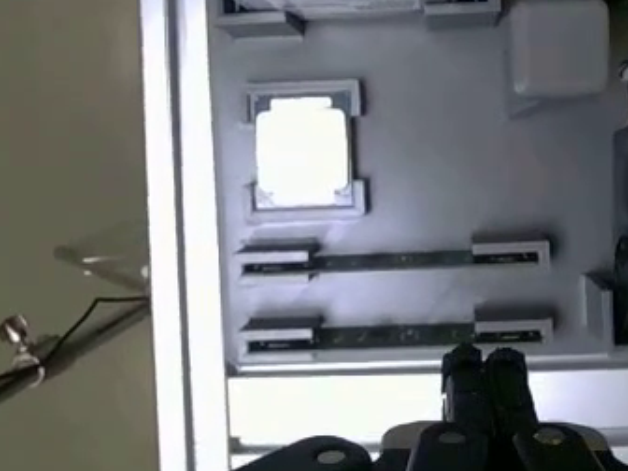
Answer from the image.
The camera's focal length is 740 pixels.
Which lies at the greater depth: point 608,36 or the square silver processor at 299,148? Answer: Checking point 608,36 against the square silver processor at 299,148, the farther from the camera turns out to be the square silver processor at 299,148.
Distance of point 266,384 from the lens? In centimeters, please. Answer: Point 266,384 lies at roughly 38.5 cm from the camera.
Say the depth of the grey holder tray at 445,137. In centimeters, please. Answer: Measured from the camera, the grey holder tray at 445,137 is 34.4 cm away.
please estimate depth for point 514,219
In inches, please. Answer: Point 514,219 appears at a camera distance of 13.5 in.
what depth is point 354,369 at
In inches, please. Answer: The depth of point 354,369 is 14.9 in.
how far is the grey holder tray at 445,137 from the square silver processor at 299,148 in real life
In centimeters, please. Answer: A straight line from the square silver processor at 299,148 to the grey holder tray at 445,137 would be 6.9 cm long.
